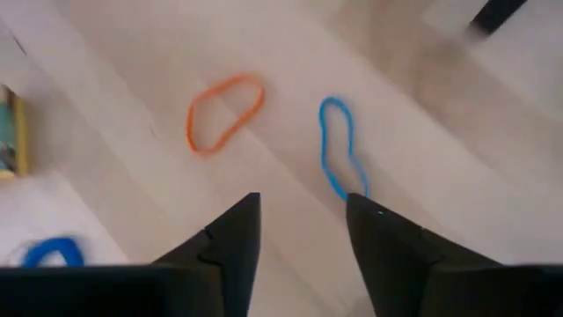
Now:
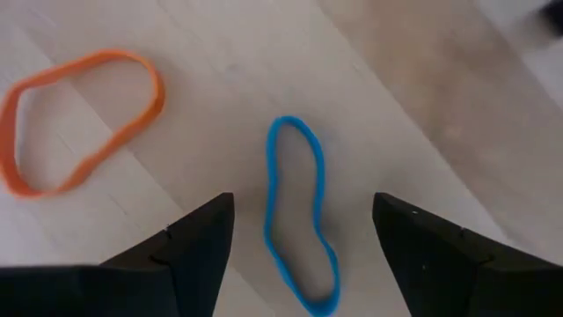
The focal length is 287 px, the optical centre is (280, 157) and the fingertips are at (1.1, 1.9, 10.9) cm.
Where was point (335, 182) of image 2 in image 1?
[360, 130]
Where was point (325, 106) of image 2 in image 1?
[350, 90]
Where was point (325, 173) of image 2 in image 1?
[353, 125]
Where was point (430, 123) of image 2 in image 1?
[414, 92]
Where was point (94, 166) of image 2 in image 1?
[229, 136]
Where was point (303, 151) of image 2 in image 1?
[339, 114]
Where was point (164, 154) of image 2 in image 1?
[265, 128]
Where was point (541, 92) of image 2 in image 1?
[483, 68]
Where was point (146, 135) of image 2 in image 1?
[255, 118]
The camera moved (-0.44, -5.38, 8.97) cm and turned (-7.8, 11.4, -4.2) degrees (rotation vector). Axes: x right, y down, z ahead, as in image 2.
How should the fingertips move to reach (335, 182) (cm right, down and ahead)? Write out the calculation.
Match in image 1: (360, 130)
Lens distortion: small
Without the rotation = (360, 130) rotated by (7.8, -11.4, 4.2) degrees = (305, 95)
Parallax in y = 95 - 182 = -87 px
Pixels from centre = 95 - 157 = -62 px
Depth = (focal length * move down - pixels from centre * move ahead) / parallax = (287 * (-5.38) - (-62) * 8.97) / (-87) = (-1544.06 - (-556.14)) / (-87) = -987.92 / (-87) = 11.4 cm
Right of the camera = (x - centre x) * depth / focal length = (335 - 280) * 11.4 / 287 = 2.2 cm
Down from the camera = (y - centre y) * depth / focal length = (182 - 157) * 11.4 / 287 = 1.0 cm
From the fingertips = (right, down, depth) - fingertips = (2.2, 1.0, 11.4) - (1.1, 1.9, 10.9) = (1.1, -0.9, 0.5) cm
Between the fingers? maybe
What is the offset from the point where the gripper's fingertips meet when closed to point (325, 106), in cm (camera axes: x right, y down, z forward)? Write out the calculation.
Match in image 1: (350, 90)
Lens distortion: small
Without the rotation = (350, 90) rotated by (7.8, -11.4, 4.2) degrees = (299, 53)
Parallax in y = 53 - 106 = -53 px
Pixels from centre = 53 - 157 = -104 px
Depth = (focal length * move down - pixels from centre * move ahead) / parallax = (287 * (-5.38) - (-104) * 8.97) / (-53) = (-1544.06 - (-932.88)) / (-53) = -611.18 / (-53) = 11.5 cm
Right of the camera = (x - centre x) * depth / focal length = (325 - 280) * 11.5 / 287 = 1.8 cm
Down from the camera = (y - centre y) * depth / focal length = (106 - 157) * 11.5 / 287 = -2.0 cm
From the fingertips = (right, down, depth) - fingertips = (1.8, -2.0, 11.5) - (1.1, 1.9, 10.9) = (0.7, -3.9, 0.6) cm
Between the fingers? no
